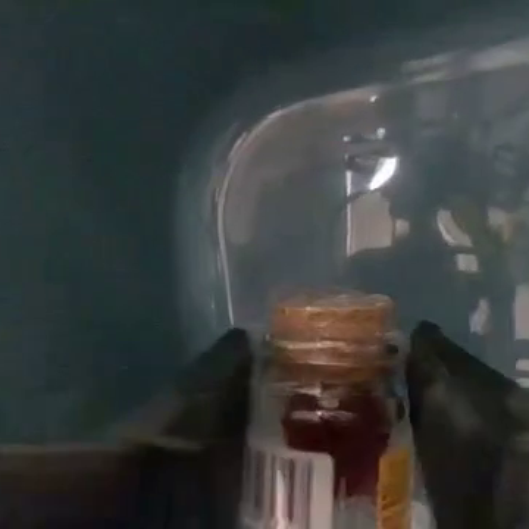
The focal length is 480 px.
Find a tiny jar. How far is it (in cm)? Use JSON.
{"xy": [328, 479], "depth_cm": 8.1}
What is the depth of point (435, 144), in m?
0.131
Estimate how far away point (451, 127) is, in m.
0.130
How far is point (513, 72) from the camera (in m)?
0.127
